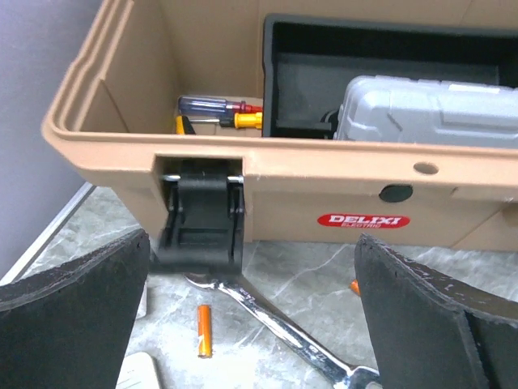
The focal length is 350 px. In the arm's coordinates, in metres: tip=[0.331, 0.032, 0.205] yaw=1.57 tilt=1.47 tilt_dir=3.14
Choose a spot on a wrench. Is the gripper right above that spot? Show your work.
Wrench: at (306, 344)
Going straight down, the gripper lands at: (245, 336)
Gap right in the picture ~ 0.052 m
Gap up in the picture ~ -0.007 m
Picture right, in the arm's axes = (cos(yaw), sin(yaw)) = (cos(1.57), sin(1.57)) = (0.001, 1.000)
Picture up, in the arm's axes = (-sin(yaw), cos(yaw)) = (-1.000, 0.001)
Move = gap right * picture right + gap up * picture up = 0.052 * (0.001, 1.000) + (-0.007) * (-1.000, 0.001) = (0.007, 0.052) m
Goal = tip + move = (0.331, 0.032) + (0.007, 0.052) = (0.338, 0.084) m
Distance to move = sqrt(0.007**2 + 0.052**2) = 0.052 m
Lined up (within 0.02 m)? 0.052 >= 0.02, so no
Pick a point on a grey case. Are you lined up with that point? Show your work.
Grey case: at (396, 109)
Going straight down, the gripper lands at: (245, 336)
Gap right in the picture ~ 0.102 m
Gap up in the picture ~ 0.127 m
Picture right, in the arm's axes = (cos(yaw), sin(yaw)) = (cos(1.57), sin(1.57)) = (0.001, 1.000)
Picture up, in the arm's axes = (-sin(yaw), cos(yaw)) = (-1.000, 0.001)
Move = gap right * picture right + gap up * picture up = 0.102 * (0.001, 1.000) + 0.127 * (-1.000, 0.001) = (-0.127, 0.102) m
Goal = tip + move = (0.331, 0.032) + (-0.127, 0.102) = (0.204, 0.134) m
Distance to move = sqrt((-0.127)**2 + 0.102**2) = 0.163 m
Lined up (within 0.02 m)? 0.163 >= 0.02, so no
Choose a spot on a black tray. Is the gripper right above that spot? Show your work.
Black tray: at (323, 52)
Going straight down, the gripper lands at: (245, 336)
Gap right in the picture ~ 0.068 m
Gap up in the picture ~ 0.265 m
Picture right, in the arm's axes = (cos(yaw), sin(yaw)) = (cos(1.57), sin(1.57)) = (0.001, 1.000)
Picture up, in the arm's axes = (-sin(yaw), cos(yaw)) = (-1.000, 0.001)
Move = gap right * picture right + gap up * picture up = 0.068 * (0.001, 1.000) + 0.265 * (-1.000, 0.001) = (-0.265, 0.068) m
Goal = tip + move = (0.331, 0.032) + (-0.265, 0.068) = (0.066, 0.100) m
Distance to move = sqrt((-0.265)**2 + 0.068**2) = 0.274 m
Lined up (within 0.02 m)? 0.274 >= 0.02, so no
